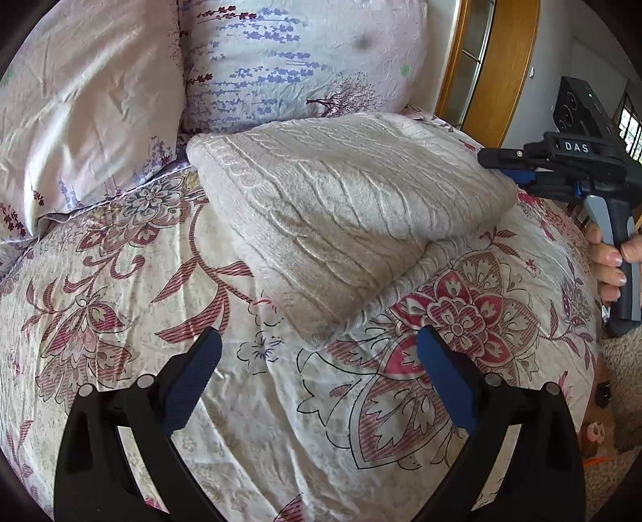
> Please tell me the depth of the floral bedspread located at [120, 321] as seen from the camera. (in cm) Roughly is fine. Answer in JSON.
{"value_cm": 12}
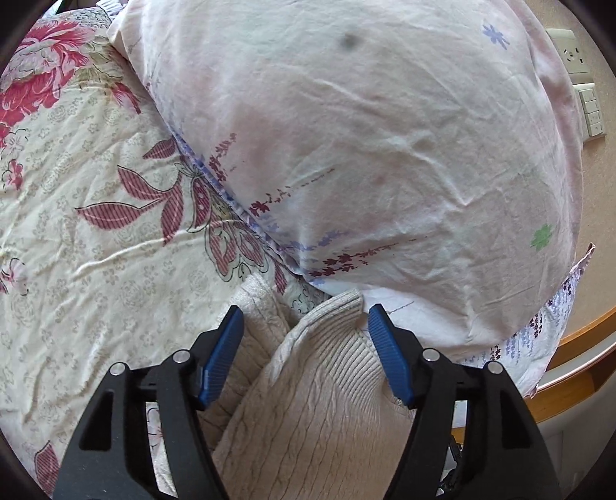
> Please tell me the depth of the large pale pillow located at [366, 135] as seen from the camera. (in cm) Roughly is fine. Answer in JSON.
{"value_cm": 9}
